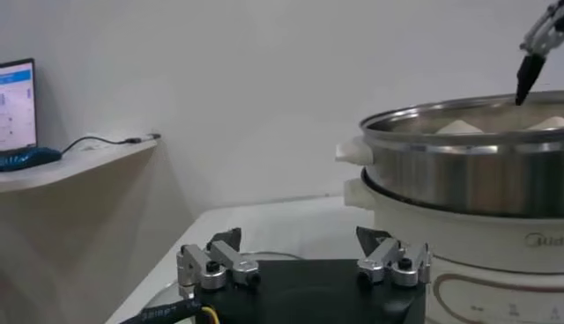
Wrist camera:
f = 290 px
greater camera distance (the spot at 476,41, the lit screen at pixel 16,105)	The lit screen at pixel 16,105
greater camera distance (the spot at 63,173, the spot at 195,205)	The spot at 195,205
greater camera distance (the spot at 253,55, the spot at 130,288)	The spot at 130,288
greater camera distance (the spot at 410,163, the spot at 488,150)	The spot at 410,163
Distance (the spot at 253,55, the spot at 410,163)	0.506 m
